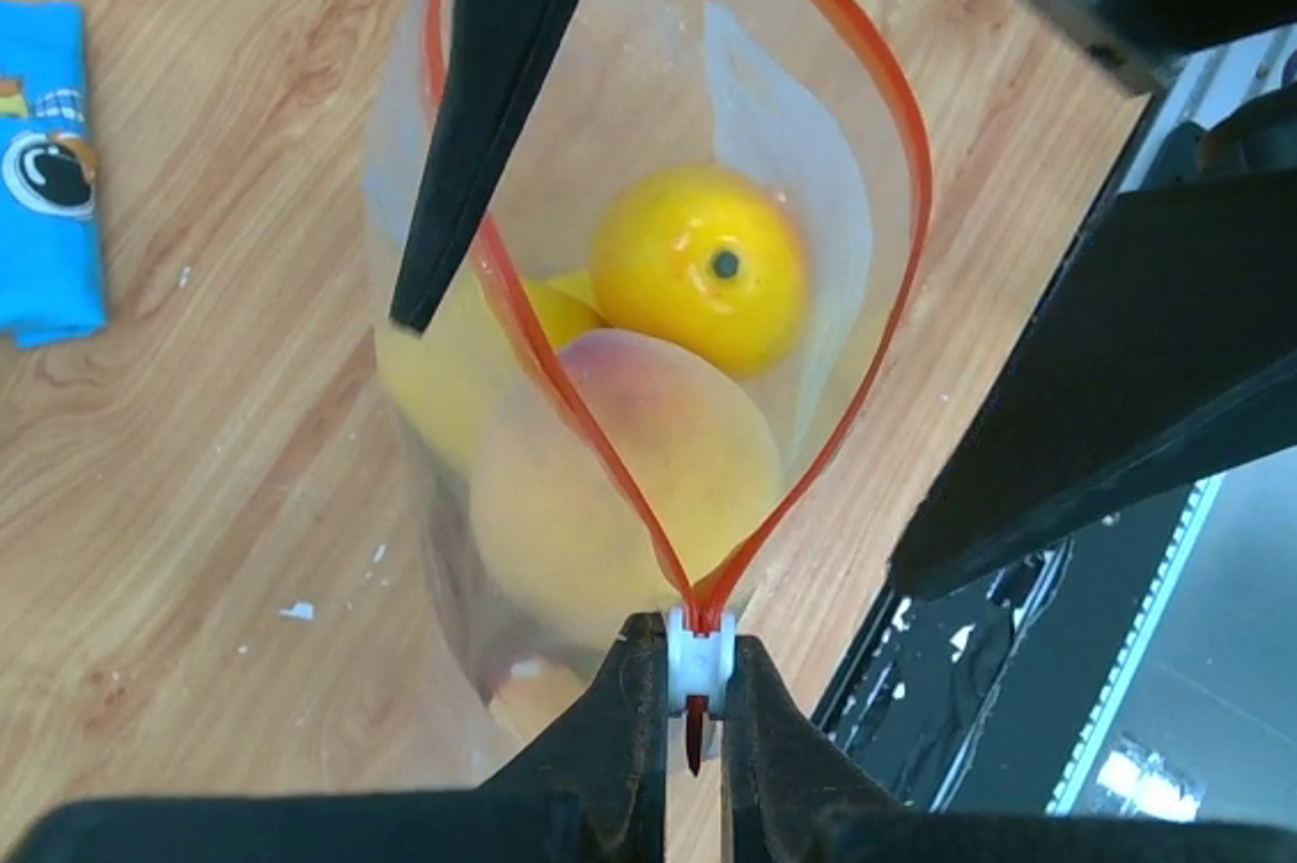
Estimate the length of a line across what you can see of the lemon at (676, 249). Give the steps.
Physical size ≈ 6.3 cm
Edge pixels: (604, 219), (807, 305)
Size in pixels = √((807 − 604)² + (305 − 219)²) = 220 px
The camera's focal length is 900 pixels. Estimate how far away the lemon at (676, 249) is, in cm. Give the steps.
Distance = focal length × physical size / size in pixels = 900 × 6.3 / 220 = 25.8 cm
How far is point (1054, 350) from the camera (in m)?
0.143
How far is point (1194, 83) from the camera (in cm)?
52.2
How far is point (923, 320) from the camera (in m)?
0.470
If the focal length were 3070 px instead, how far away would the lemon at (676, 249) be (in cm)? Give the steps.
Distance = focal length × physical size / size in pixels = 3070 × 6.3 / 220 = 87.9 cm
